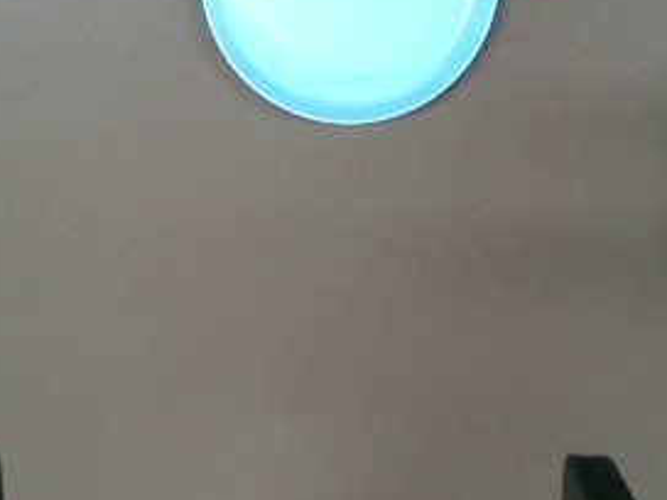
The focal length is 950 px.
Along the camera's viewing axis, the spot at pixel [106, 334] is 26 inches out.
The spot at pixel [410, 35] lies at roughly 23 inches from the camera.
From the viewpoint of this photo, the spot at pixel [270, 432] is 26 inches away.
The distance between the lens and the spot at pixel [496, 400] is 26 inches.
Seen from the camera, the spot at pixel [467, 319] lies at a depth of 25 inches.
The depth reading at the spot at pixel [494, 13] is 23 inches.
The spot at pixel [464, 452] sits 26 inches from the camera.
